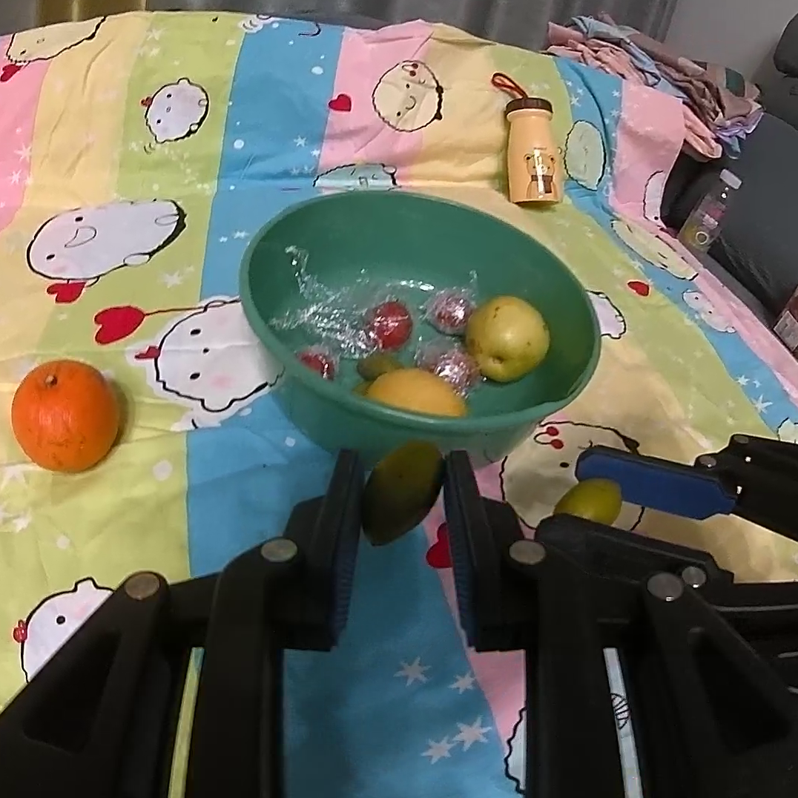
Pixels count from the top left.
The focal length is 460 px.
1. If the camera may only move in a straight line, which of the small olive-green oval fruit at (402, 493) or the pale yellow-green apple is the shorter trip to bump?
The small olive-green oval fruit.
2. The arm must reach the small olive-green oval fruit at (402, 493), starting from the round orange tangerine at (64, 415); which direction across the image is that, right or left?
Right.
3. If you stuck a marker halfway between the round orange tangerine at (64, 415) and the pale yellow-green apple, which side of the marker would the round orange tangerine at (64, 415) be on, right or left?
Left.
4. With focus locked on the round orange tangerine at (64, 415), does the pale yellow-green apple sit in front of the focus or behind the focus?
Behind the focus.
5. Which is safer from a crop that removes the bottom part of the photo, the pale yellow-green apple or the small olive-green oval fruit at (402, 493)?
The pale yellow-green apple.
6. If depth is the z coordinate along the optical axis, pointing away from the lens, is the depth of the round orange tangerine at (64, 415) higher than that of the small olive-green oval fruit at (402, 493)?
Yes.
